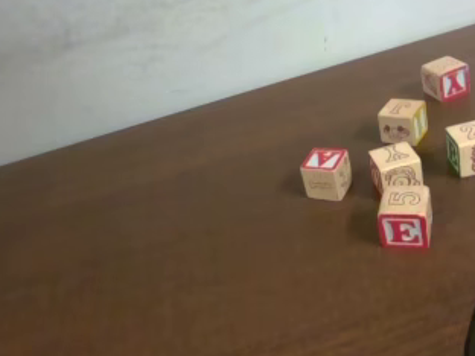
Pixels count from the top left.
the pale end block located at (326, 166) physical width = 3.9 cm.
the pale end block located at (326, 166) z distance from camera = 38.5 cm.
